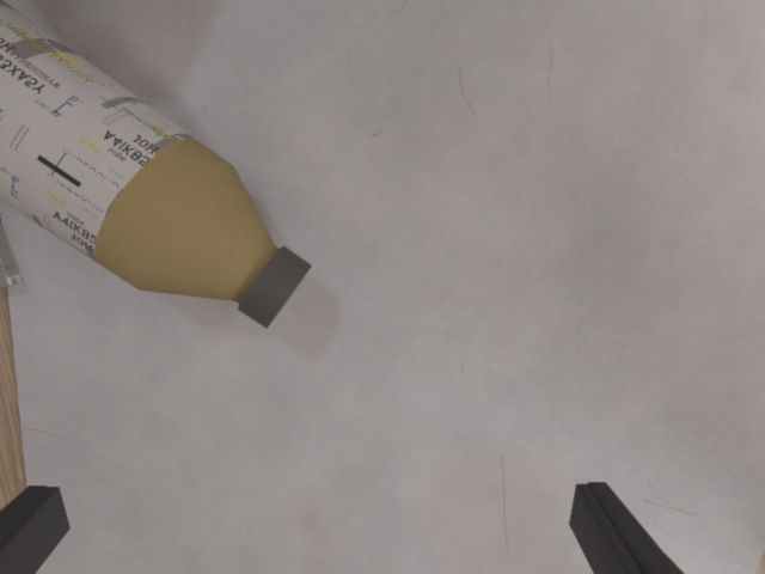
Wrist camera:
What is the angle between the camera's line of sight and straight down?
15 deg

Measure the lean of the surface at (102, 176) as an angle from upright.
73 deg

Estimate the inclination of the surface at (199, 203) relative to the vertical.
43 deg

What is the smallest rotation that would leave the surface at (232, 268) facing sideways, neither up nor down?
61 deg

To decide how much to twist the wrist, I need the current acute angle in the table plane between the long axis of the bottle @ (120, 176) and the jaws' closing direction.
36 deg

